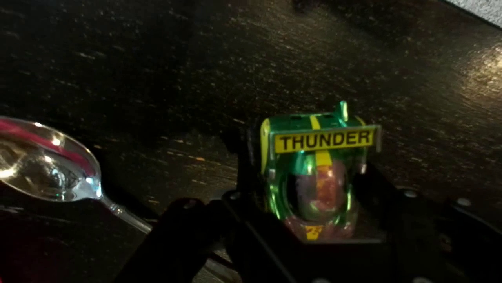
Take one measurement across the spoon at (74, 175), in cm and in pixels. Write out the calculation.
True size: about 3.5 cm
Edge pixels: (66, 201), (84, 146)
Apparent size = sqrt((84 - 66)^2 + (201 - 146)^2) = 58 px
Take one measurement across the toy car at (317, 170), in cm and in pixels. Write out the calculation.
True size: about 5.4 cm
Edge pixels: (260, 173), (364, 169)
Apparent size = sqrt((364 - 260)^2 + (173 - 169)^2) = 104 px
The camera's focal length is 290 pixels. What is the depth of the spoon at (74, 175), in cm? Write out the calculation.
Distance from the camera = focal length * true size / apparent size = 290 * 3.5 / 58 = 17.5 cm
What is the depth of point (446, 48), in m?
0.20
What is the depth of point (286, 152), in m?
0.14
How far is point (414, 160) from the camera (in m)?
0.22
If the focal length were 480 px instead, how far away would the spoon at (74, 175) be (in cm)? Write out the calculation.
Distance from the camera = focal length * true size / apparent size = 480 * 3.5 / 58 = 29.0 cm
